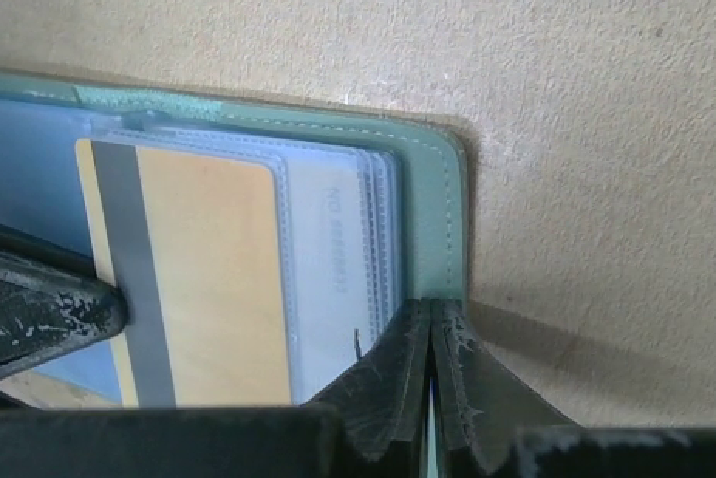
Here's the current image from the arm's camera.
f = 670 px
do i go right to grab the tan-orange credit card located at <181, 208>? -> no
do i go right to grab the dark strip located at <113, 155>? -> no
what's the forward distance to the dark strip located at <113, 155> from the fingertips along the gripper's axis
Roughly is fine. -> 0.03 m
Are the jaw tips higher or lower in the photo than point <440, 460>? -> higher
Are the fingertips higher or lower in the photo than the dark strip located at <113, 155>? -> lower
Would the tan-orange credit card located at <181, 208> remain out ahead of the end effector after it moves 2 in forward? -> no
